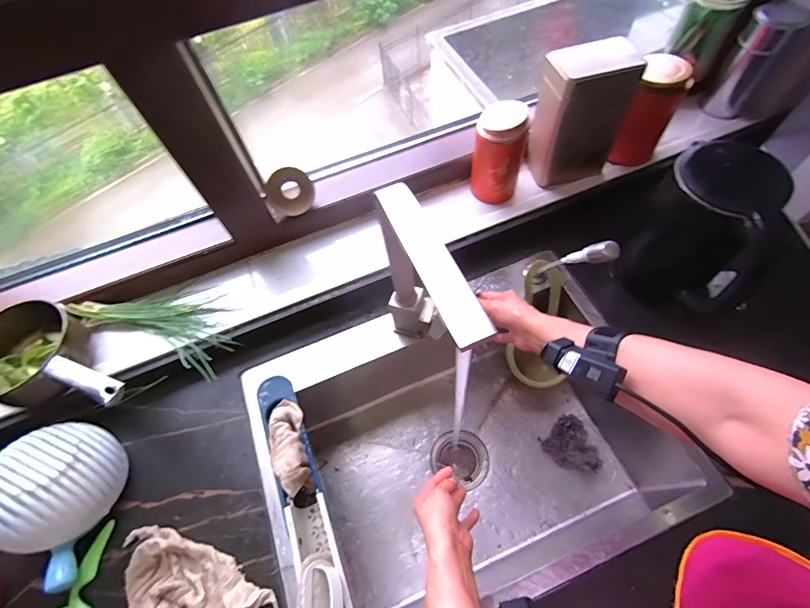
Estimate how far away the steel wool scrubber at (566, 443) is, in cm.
73.1
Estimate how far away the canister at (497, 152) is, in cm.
67.2
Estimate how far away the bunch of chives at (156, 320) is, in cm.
65.4
